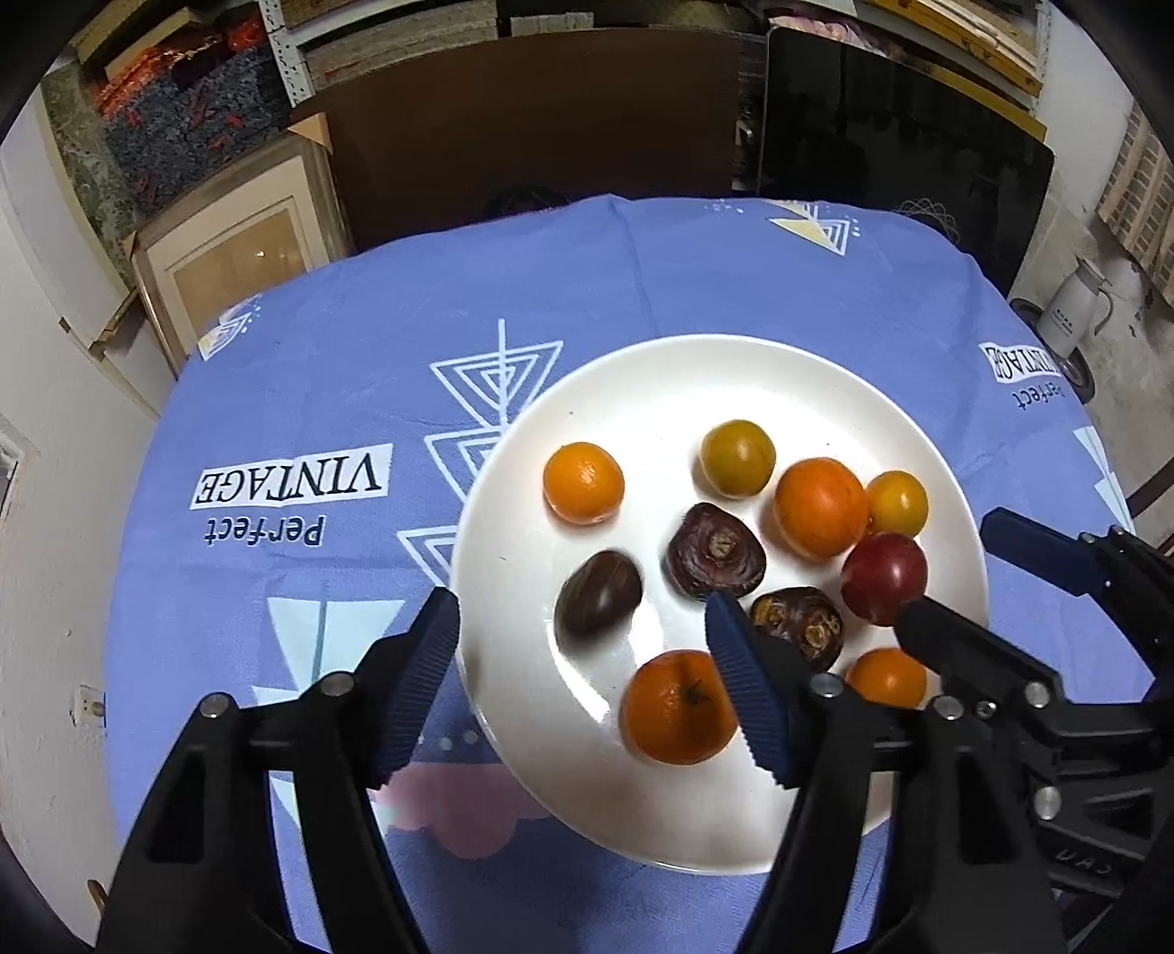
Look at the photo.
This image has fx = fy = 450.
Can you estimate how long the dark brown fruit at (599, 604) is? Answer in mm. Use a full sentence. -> The length of the dark brown fruit at (599, 604) is about 40 mm.
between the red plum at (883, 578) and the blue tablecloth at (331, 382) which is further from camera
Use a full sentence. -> Ranking the red plum at (883, 578) and the blue tablecloth at (331, 382) by depth, the farther comes out as the blue tablecloth.
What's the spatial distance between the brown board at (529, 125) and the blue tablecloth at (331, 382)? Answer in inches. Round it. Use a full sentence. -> The blue tablecloth at (331, 382) lies at a distance from the brown board at (529, 125) of about 29 in.
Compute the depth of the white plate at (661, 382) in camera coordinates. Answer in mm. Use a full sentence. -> The range from the camera to the white plate at (661, 382) is 232 mm.
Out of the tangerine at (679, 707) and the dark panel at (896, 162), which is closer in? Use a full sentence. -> Of the tangerine at (679, 707) and the dark panel at (896, 162), the one in front from the camera's view is the tangerine.
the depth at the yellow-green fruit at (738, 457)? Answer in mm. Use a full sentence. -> Looking through the camera, the yellow-green fruit at (738, 457) is about 190 mm away.
